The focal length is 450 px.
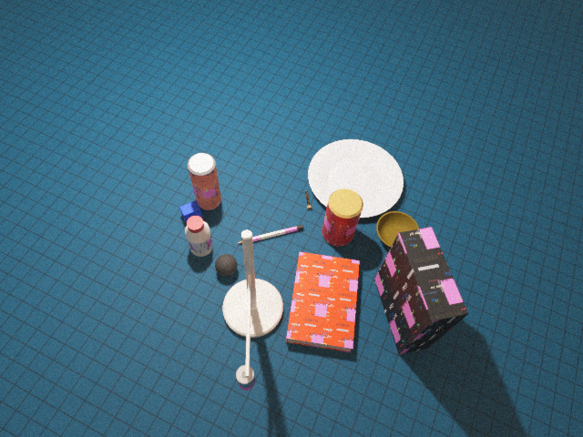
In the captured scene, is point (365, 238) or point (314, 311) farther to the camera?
point (365, 238)

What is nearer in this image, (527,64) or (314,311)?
(314,311)

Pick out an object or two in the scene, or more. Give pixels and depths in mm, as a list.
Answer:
- ball [226, 265]: 858 mm
- can [342, 217]: 832 mm
- bowl [393, 226]: 960 mm
- battery [244, 380]: 634 mm

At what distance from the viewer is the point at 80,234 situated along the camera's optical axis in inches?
36.34

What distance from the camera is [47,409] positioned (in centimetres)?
75.7

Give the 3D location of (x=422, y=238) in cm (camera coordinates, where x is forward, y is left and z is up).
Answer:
(72.7, -20.9, -3.3)

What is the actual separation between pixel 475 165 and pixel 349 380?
0.581 metres

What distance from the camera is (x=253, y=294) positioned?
77.9cm

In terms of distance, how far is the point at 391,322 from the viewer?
2.755ft

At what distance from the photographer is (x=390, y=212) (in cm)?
95.0

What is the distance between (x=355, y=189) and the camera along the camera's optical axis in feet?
3.290

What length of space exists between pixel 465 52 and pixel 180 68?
77.5 cm

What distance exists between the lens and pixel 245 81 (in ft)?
3.815

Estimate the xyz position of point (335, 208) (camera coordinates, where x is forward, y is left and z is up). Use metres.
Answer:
(0.837, -0.081, 0.019)

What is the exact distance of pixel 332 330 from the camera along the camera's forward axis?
0.819 metres

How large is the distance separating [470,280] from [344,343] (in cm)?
29.8

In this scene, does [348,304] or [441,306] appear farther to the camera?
[348,304]

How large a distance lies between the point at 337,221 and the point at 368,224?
139mm
